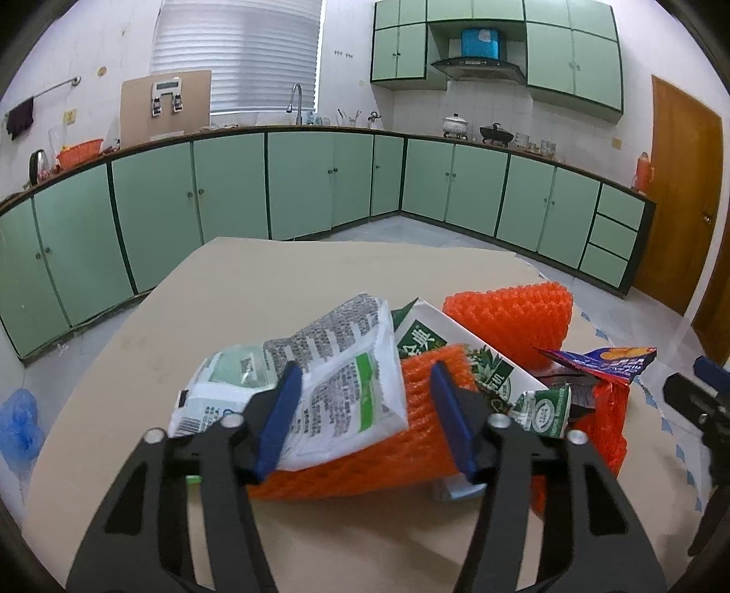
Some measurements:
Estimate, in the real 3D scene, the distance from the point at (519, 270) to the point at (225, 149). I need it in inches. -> 56.5 inches
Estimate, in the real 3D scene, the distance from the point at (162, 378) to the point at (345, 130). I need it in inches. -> 76.7 inches
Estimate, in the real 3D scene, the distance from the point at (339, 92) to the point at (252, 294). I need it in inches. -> 101.7 inches
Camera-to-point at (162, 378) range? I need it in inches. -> 7.3 inches
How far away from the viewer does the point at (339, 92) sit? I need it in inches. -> 81.1 inches
